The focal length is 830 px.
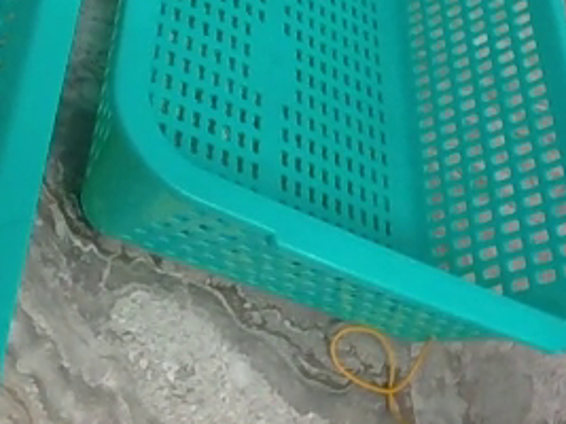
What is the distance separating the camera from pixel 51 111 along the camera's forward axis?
231 mm

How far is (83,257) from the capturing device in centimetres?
34.1

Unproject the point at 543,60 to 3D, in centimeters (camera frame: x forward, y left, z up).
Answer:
(45.9, -14.2, 8.4)

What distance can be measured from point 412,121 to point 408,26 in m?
0.075

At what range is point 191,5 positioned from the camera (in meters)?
0.442

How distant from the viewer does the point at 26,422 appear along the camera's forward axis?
0.301 metres

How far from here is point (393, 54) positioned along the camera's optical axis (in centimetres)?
53.4

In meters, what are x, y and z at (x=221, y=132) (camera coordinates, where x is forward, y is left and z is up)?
(0.413, 0.031, 0.040)

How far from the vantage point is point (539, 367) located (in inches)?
19.72

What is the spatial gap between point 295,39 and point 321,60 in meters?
0.020

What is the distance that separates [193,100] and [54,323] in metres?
0.139

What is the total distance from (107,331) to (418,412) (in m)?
0.171

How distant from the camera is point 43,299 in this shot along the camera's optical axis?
1.058 ft

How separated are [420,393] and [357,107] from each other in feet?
0.541

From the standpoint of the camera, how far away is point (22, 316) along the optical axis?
315 millimetres

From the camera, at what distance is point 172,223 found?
31.0 cm

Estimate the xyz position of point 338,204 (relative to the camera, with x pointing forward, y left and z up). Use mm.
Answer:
(448, -28, 5)

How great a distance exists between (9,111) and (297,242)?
99mm
